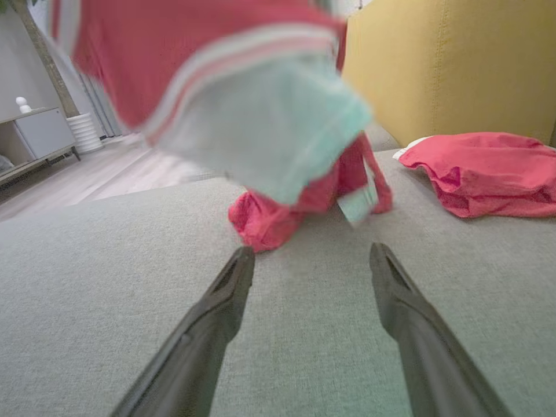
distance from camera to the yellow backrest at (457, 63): 53 centimetres
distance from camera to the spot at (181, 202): 42 centimetres
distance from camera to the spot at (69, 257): 34 centimetres
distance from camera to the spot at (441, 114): 58 centimetres
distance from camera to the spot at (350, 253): 25 centimetres
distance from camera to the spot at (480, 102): 55 centimetres
